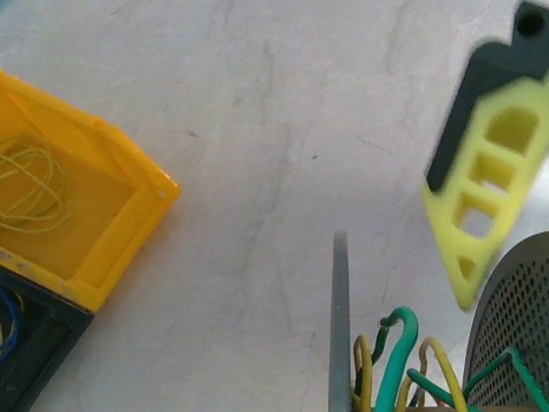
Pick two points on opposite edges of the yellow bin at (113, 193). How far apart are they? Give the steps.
Physical size ≈ 12.3 cm
Opposite edges: (5, 266), (84, 113)
Size in the image = √((84 − 5)² + (266 − 113)²) = 172 px
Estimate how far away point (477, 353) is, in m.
0.197
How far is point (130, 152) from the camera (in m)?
0.346
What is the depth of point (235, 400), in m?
0.362
